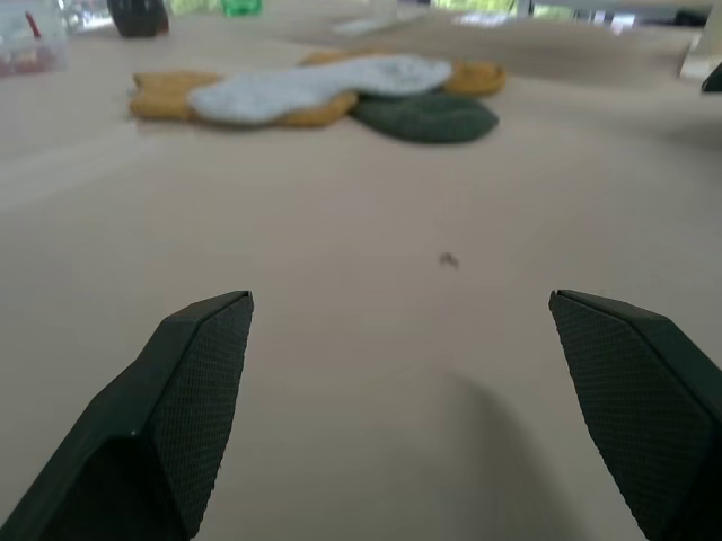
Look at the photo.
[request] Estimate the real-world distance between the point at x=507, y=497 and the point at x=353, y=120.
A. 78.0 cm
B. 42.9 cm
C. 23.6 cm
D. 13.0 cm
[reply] C
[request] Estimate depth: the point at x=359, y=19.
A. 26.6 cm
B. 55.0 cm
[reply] B
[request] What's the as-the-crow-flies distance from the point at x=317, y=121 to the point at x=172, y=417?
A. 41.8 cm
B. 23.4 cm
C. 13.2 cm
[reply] B
